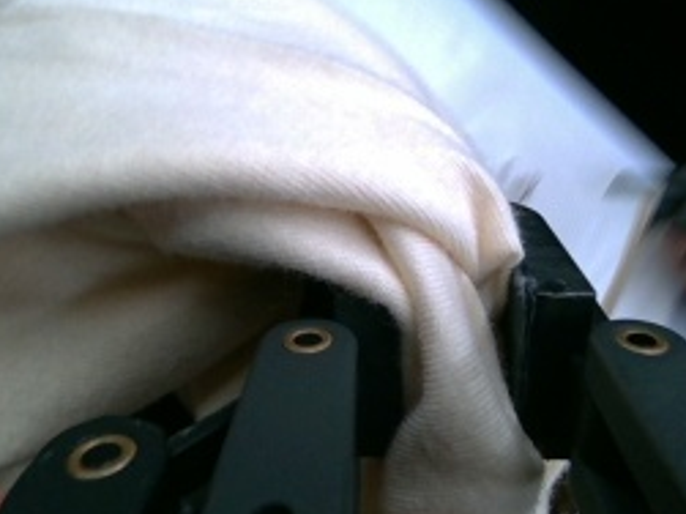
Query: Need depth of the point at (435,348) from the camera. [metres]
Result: Its depth is about 0.083 metres.
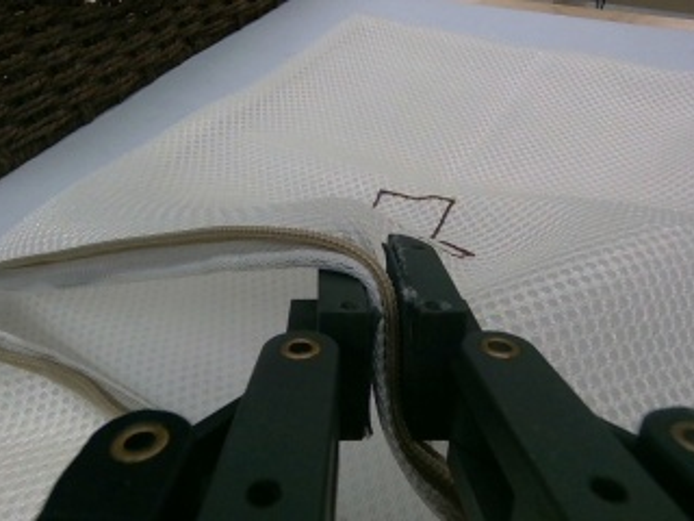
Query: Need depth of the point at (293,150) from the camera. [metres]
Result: Its depth is about 0.247 metres.
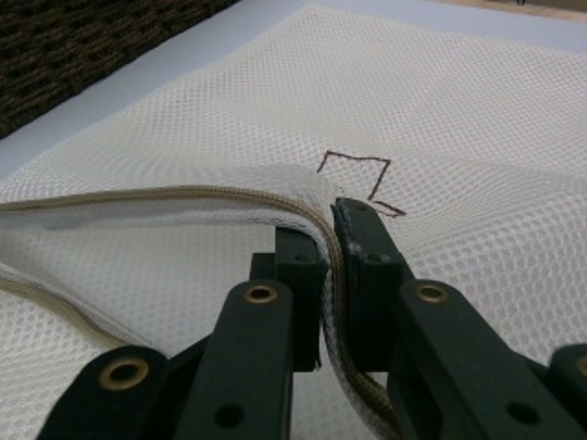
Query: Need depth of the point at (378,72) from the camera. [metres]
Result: Its depth is about 0.276 metres.
